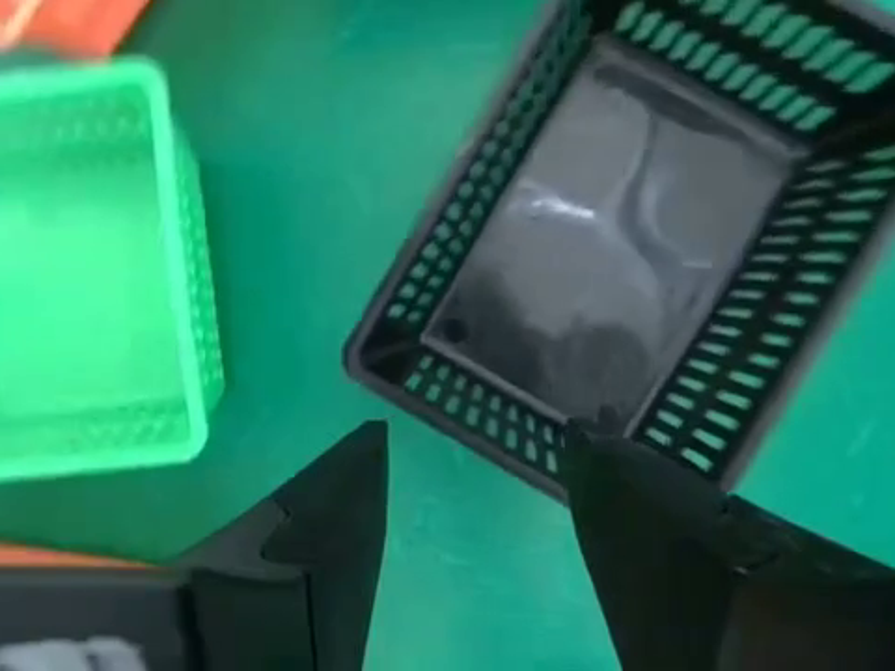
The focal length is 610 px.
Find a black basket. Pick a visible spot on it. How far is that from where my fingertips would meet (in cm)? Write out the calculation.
Where the fingertips would meet: at (472, 443), depth ≈ 10.9 cm
Black basket: at (838, 94), depth ≈ 17.9 cm
Forward = object depth - fingertip depth = 17.9 - 10.9 = 7.0 cm
Right of the fingertips ≈ 11.6 cm
Down from the fingertips ≈ -9.2 cm
Distance = sqrt(forward^2 + right^2 + down^2) = sqrt(7.0^2 + 11.6^2 + (-9.2)^2) = 16.4 cm
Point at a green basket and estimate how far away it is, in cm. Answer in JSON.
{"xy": [17, 338], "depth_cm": 23.0}
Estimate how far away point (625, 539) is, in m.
0.081
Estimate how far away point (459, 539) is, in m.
0.223
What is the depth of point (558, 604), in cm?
22.1
